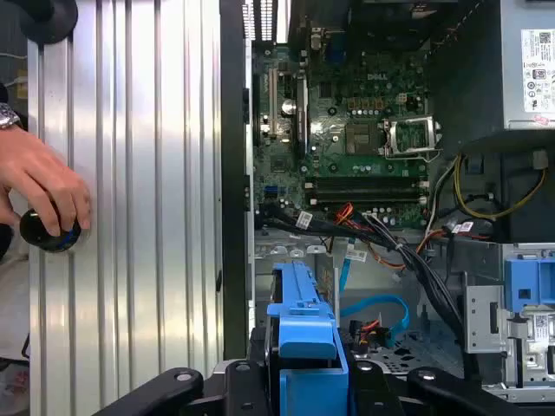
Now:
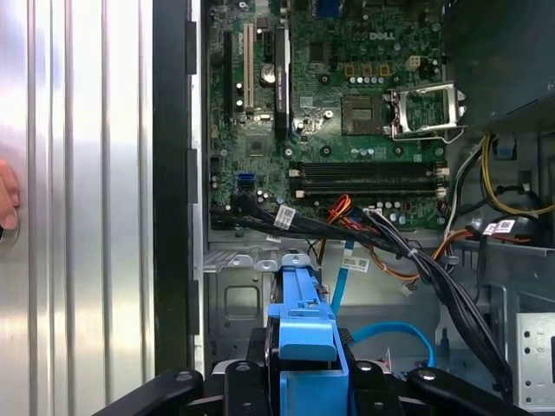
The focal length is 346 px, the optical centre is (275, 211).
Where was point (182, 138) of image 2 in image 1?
[240, 167]
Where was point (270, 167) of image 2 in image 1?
[289, 180]
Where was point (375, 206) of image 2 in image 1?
[371, 211]
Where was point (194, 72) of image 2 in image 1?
[248, 121]
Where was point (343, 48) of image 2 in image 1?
[347, 87]
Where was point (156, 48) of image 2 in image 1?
[223, 108]
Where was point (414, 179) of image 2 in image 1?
[402, 190]
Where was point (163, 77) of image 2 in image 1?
[228, 127]
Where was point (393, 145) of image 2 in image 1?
[385, 163]
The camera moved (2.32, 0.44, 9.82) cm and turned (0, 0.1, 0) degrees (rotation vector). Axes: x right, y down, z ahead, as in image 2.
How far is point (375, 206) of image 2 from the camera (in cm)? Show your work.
Same point in image 1: (371, 211)
Lens distortion: small
With the camera's turn undone = (371, 211) rotated by (0, -0.1, 0) degrees = (370, 211)
Disparity in x = 370 − 375 = -5 px, too small to triangulate
Depth ≈ 34.6 cm
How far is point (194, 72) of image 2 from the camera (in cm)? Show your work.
Same point in image 1: (248, 121)
Lens distortion: small
With the camera's turn undone = (248, 121) rotated by (0, -0.1, 0) degrees = (247, 121)
Disparity in x = 247 − 194 = 53 px
Pixels from centre = 247 − 275 = -28 px
Depth = (focal length × move right − pixels from centre × move ahead) ÷ disparity = (346 × 2.32 − (-28) × 9.82) ÷ 53 = (802.72 − (-274.96)) ÷ 53 = 1077.68 ÷ 53 = 20.3 cm
